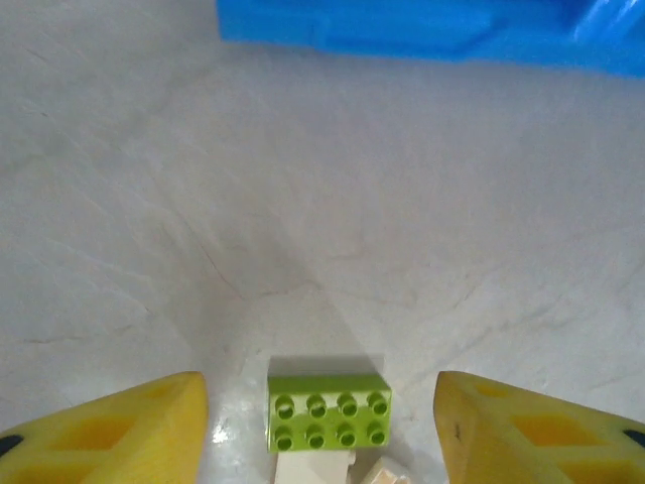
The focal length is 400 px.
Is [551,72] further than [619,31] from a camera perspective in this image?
Yes

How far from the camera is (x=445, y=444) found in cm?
8.5

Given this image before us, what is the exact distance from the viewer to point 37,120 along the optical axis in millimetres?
178

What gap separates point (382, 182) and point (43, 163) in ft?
0.538

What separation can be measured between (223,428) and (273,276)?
0.085m

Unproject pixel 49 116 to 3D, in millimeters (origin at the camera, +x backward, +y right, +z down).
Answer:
(-179, -122, -58)

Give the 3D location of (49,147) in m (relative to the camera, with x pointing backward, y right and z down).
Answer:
(-0.181, -0.123, -0.044)

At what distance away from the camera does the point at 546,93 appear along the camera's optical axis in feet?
0.733

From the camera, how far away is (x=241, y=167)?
19.7cm

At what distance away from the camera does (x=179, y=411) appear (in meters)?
0.077

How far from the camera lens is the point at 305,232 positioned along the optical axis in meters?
0.207

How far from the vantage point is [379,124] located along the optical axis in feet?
0.681

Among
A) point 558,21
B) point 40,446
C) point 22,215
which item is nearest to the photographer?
point 40,446

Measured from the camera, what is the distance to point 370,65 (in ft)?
0.668

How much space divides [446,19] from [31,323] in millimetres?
228

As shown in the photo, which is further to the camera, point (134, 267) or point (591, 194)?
point (591, 194)

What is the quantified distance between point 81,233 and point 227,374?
0.100 m
